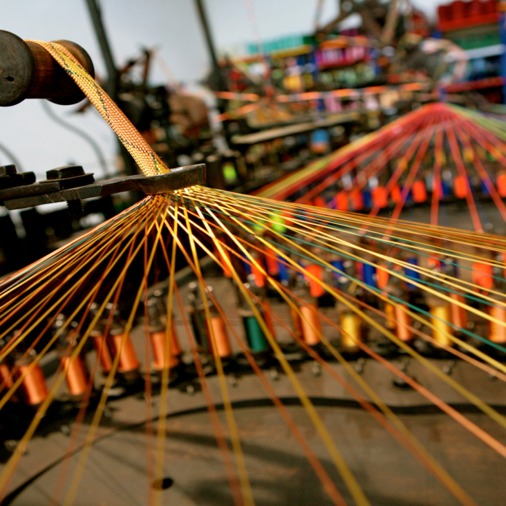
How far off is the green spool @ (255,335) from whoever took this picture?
1094 mm.

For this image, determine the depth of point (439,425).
942 mm.

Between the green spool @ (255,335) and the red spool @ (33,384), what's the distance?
354 mm.

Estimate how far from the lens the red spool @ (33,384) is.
1033 mm.

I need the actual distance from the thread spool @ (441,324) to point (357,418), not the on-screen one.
188 mm.

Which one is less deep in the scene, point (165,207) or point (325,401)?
Point (165,207).

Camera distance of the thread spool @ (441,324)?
998 mm.

